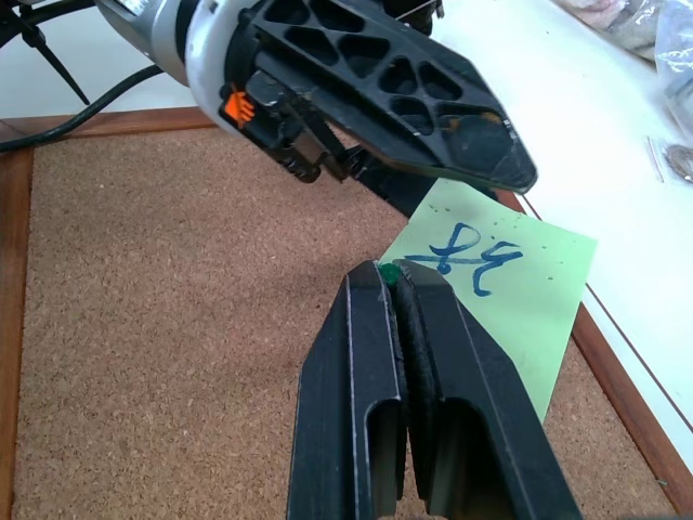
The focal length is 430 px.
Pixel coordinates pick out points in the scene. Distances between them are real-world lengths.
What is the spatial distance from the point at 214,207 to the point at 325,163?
0.109 m

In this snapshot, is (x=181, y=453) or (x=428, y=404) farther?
(x=181, y=453)

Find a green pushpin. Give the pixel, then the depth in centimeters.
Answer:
[387,273], 8.7 centimeters

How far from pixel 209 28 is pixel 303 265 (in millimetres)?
127

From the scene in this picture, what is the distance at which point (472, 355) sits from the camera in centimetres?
6.5

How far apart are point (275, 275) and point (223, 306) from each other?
31 millimetres

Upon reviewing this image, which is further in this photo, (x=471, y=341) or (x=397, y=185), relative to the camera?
(x=397, y=185)

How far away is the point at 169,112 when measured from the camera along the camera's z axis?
0.877 feet

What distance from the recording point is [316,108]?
115 millimetres

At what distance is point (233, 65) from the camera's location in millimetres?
131

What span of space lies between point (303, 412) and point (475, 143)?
7.4 centimetres

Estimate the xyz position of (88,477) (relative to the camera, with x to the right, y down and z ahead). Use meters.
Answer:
(-0.096, 0.083, 0.160)

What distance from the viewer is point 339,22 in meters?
0.116

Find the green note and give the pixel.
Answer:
(492, 284)

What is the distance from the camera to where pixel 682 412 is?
0.223 m

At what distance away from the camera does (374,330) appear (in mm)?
68

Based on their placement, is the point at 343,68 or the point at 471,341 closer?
the point at 471,341

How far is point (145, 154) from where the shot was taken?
24.9cm

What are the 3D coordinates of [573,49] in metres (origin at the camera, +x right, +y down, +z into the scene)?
(0.232, -0.210, 0.421)
